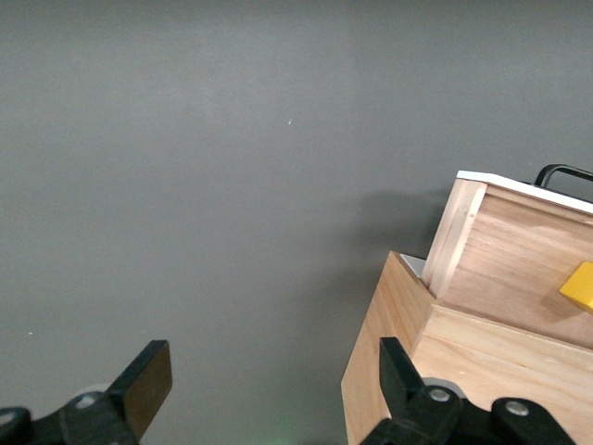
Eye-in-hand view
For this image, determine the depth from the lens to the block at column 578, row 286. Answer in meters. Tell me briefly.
Depth: 0.418 metres.
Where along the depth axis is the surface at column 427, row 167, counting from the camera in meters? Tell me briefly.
It's roughly 0.541 metres from the lens.
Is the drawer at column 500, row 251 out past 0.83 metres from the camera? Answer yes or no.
no
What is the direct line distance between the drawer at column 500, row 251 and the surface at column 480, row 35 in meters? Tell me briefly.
My estimate is 0.304 metres.
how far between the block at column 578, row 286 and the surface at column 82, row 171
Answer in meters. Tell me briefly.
About 0.701 metres apart.
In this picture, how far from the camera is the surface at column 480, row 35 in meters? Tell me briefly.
It's about 0.497 metres away.
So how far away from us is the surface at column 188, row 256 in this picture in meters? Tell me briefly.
It's roughly 0.586 metres from the lens.
